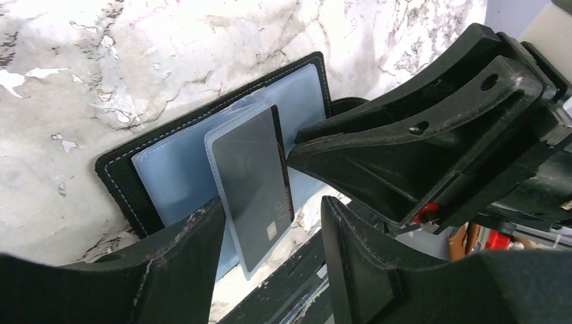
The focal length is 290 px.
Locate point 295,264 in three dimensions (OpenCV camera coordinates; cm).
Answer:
(0.6, 8.6, 25.4)

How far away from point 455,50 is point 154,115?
155mm

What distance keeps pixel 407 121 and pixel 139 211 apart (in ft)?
0.452

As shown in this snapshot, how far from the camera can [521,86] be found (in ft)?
0.353

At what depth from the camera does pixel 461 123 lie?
124 millimetres

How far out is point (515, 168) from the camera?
12.6cm

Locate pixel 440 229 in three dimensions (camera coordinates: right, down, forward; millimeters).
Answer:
(87, 37, 167)

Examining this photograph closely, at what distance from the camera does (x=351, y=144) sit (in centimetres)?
15.9

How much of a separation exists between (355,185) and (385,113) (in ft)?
0.154

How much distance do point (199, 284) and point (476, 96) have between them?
0.132 meters

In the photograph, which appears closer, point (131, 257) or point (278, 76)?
point (131, 257)

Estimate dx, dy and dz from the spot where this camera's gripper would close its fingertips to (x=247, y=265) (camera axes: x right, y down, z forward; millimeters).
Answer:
(-17, 41, 24)

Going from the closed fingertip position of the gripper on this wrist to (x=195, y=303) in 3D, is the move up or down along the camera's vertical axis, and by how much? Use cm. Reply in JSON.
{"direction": "down", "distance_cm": 2.7}

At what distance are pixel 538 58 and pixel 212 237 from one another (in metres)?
0.166

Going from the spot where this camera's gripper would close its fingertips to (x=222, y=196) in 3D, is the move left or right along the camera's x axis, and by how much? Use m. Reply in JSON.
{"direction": "left", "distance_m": 0.025}

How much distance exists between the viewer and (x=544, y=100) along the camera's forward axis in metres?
0.110

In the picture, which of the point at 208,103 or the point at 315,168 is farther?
the point at 315,168

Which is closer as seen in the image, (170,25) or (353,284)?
(353,284)

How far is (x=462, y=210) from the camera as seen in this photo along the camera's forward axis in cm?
15.2

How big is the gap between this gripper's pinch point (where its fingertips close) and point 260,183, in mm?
22

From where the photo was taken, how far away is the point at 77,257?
0.416 ft

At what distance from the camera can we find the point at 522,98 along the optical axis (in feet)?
0.361

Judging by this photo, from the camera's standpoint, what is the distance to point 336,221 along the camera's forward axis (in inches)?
4.24

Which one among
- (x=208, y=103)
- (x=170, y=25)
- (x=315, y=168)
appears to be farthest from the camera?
(x=315, y=168)

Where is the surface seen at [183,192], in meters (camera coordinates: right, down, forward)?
(-0.053, 0.014, 0.148)

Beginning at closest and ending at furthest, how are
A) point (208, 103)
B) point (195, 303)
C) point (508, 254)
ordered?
point (508, 254) < point (195, 303) < point (208, 103)

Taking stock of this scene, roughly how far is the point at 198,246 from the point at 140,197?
0.173ft
